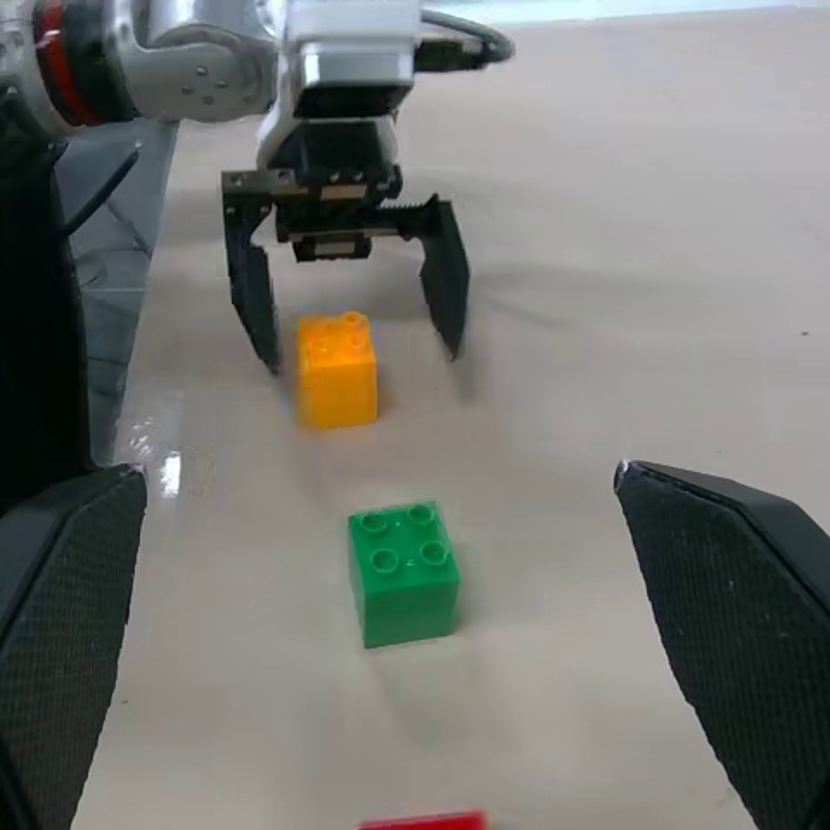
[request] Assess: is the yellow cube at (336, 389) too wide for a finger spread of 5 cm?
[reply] No
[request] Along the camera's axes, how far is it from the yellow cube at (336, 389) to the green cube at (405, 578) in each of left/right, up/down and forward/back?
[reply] Right by 1.8 cm, down by 5.7 cm, back by 7.5 cm
